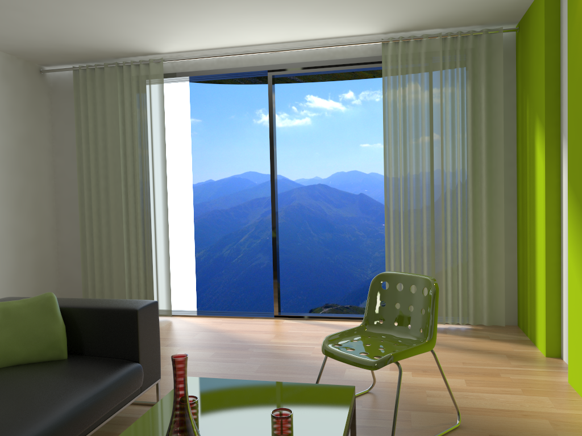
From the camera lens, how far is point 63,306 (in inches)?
111

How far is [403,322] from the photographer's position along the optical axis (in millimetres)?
2780

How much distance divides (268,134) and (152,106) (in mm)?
6197

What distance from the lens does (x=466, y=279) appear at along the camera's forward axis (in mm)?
4481

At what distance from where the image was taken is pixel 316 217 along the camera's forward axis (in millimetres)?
11087

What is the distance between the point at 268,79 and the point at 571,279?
318 centimetres

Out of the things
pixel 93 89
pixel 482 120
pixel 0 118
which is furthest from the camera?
pixel 93 89

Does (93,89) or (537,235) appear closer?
(537,235)

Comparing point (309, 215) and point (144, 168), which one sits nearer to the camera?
point (144, 168)

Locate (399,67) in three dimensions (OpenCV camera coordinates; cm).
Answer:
(97, -134, 449)

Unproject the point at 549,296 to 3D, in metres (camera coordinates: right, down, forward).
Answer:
(1.85, 0.56, 3.61)

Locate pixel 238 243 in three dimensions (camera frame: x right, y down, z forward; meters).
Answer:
(-1.16, 0.56, 11.12)

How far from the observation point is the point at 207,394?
220 cm

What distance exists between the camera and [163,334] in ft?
14.8

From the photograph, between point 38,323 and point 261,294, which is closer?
point 38,323

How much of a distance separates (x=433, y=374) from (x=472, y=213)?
1657mm

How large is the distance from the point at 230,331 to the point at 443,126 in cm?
264

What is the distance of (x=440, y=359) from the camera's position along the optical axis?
144 inches

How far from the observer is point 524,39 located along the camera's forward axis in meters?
4.11

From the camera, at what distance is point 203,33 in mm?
4358

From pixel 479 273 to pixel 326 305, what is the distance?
6908 mm

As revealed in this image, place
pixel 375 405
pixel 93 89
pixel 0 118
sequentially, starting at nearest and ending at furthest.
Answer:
pixel 375 405
pixel 0 118
pixel 93 89

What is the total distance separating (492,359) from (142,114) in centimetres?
384
